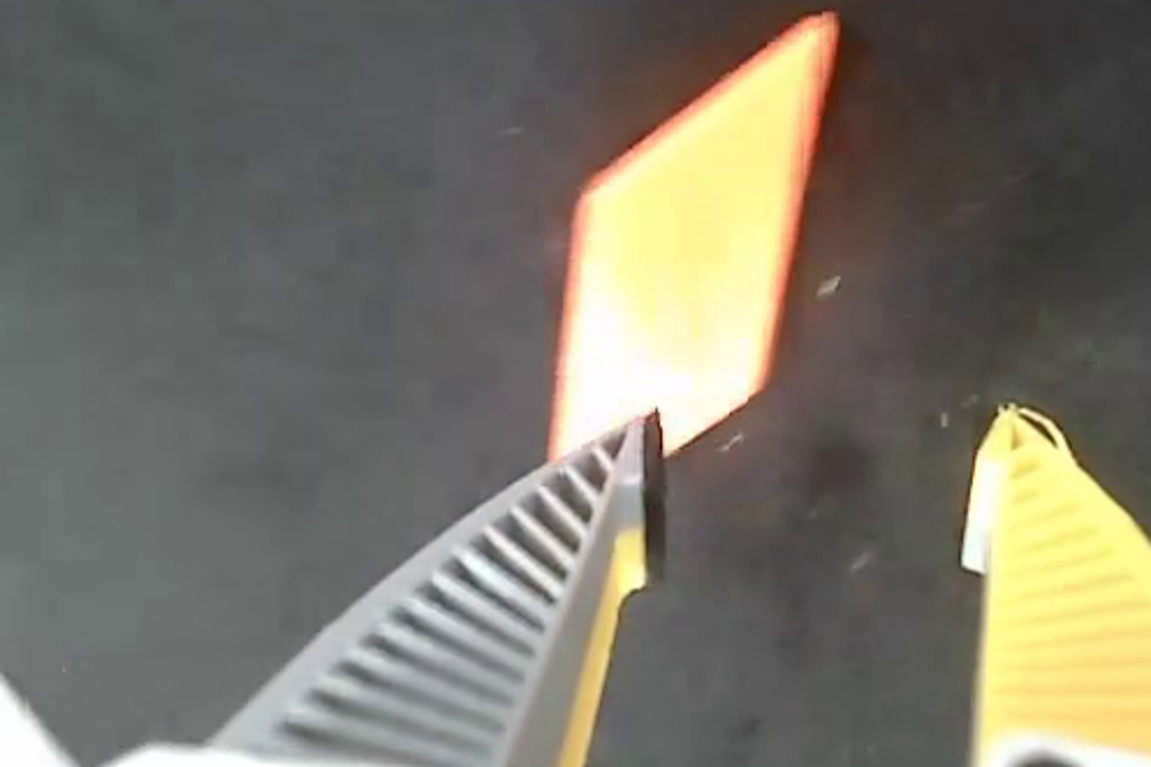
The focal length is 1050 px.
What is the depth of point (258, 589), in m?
0.180
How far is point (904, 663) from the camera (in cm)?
17.4
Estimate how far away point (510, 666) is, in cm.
8.8
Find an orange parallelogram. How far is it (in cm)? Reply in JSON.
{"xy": [688, 242], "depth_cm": 14.8}
